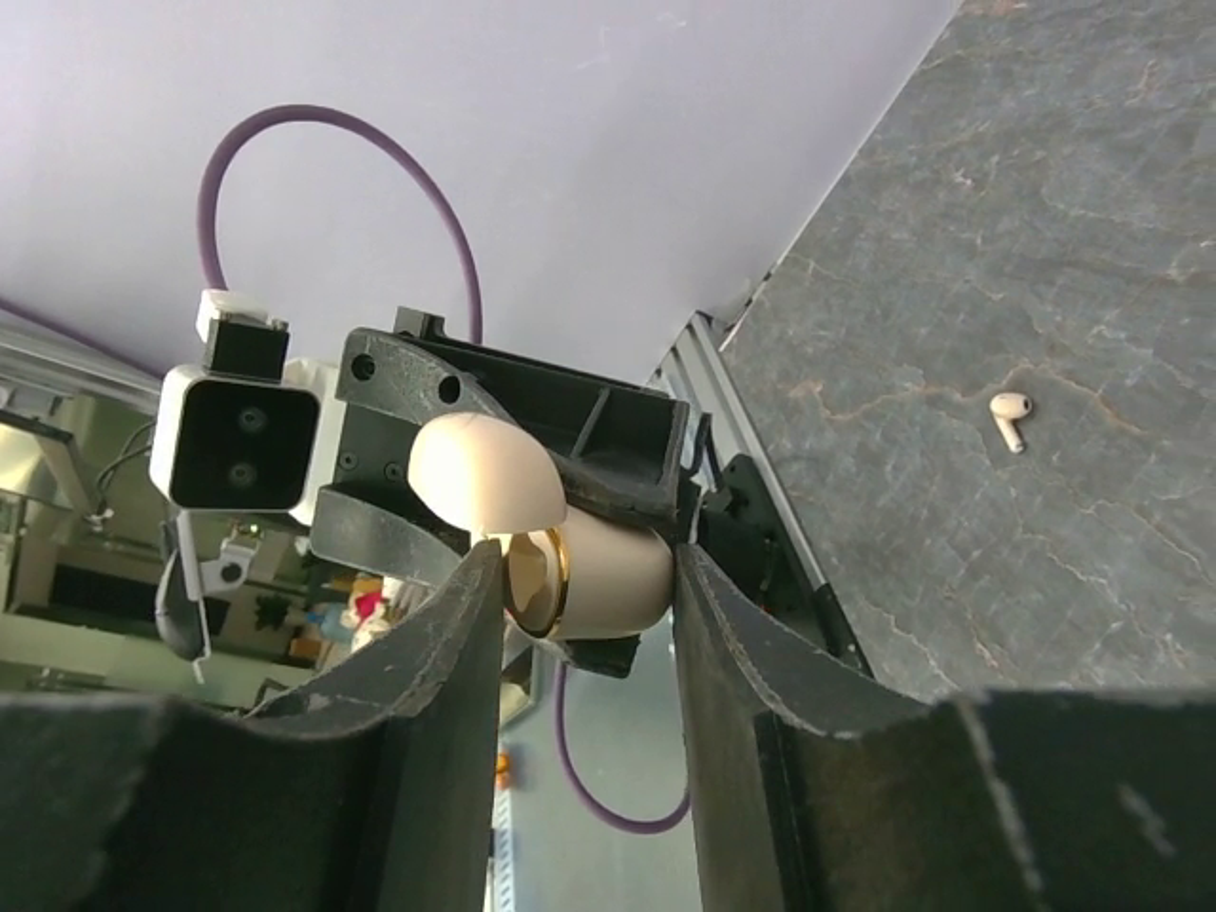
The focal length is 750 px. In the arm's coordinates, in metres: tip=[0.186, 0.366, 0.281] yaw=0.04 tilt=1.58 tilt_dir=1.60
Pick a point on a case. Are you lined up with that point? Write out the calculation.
Case: at (612, 580)
Where the gripper would land if it went straight down: (594, 561)
Gap right in the picture ~ 0.011 m
Gap up in the picture ~ -0.011 m
Picture right, in the arm's axes = (cos(yaw), sin(yaw)) = (cos(0.04), sin(0.04)) = (0.999, 0.040)
Picture up, in the arm's axes = (-sin(yaw), cos(yaw)) = (-0.040, 0.999)
Move = gap right * picture right + gap up * picture up = 0.011 * (0.999, 0.040) + (-0.011) * (-0.040, 0.999) = (0.011, -0.011) m
New position = tip + move = (0.186, 0.366) + (0.011, -0.011) = (0.197, 0.355) m
Distance to move = sqrt(0.011**2 + (-0.011)**2) = 0.016 m
Lined up (within 0.02 m)? 0.016 < 0.02, so yes
